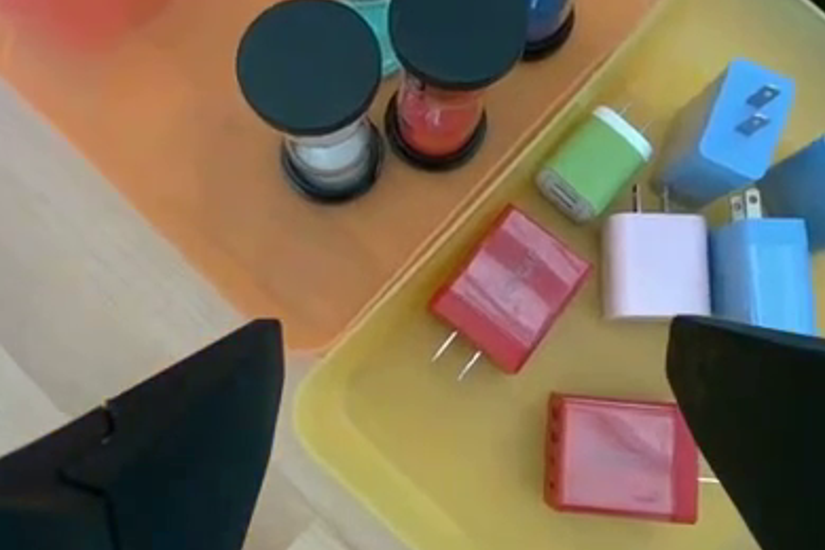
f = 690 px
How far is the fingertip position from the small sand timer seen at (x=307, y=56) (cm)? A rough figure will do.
14 cm.
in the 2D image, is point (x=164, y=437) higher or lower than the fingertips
Lower.
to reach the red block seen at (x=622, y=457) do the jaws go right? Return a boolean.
True
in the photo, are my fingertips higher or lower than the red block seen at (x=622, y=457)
Higher.
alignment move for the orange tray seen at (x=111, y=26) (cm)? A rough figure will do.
Left: 15 cm, then up: 3 cm.
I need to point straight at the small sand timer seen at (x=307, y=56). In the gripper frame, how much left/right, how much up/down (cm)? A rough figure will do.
Left: 5 cm, then up: 3 cm.
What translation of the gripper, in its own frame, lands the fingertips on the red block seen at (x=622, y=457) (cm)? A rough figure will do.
Right: 7 cm, then down: 12 cm, then forward: 12 cm.
